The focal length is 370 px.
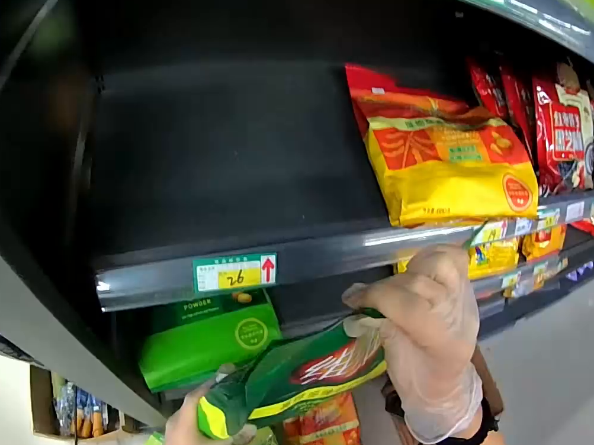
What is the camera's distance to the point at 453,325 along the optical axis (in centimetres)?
17.2

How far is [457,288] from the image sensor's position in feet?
0.623

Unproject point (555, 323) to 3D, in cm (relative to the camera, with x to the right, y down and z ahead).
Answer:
(137.7, 48.8, 150.1)

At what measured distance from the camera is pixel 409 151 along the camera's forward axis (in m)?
0.449

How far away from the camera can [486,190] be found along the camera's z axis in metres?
0.416

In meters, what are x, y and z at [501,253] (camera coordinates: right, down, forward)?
(0.507, 0.066, 0.796)

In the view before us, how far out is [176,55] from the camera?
0.526 metres

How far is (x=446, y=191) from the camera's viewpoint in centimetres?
41.3

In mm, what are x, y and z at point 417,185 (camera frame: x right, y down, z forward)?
(143, -44, 414)

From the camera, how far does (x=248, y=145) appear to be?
1.613 ft

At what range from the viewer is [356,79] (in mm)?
594

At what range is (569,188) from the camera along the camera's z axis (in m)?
0.548

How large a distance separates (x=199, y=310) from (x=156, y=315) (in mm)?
75
